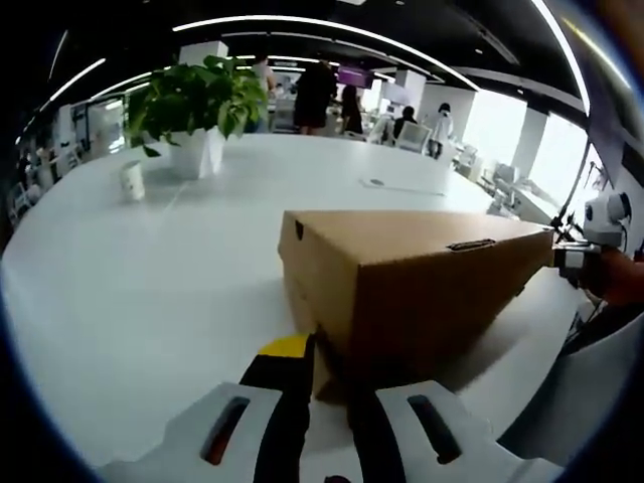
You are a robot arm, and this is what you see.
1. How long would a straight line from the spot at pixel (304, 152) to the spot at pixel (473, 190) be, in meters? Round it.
0.75 m
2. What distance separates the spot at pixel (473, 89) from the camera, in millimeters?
3622 mm
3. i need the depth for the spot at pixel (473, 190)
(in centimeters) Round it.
78 cm
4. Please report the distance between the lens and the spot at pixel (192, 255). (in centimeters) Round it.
25 cm
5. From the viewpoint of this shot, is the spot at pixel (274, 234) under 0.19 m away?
nope
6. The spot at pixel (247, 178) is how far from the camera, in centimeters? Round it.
47 cm
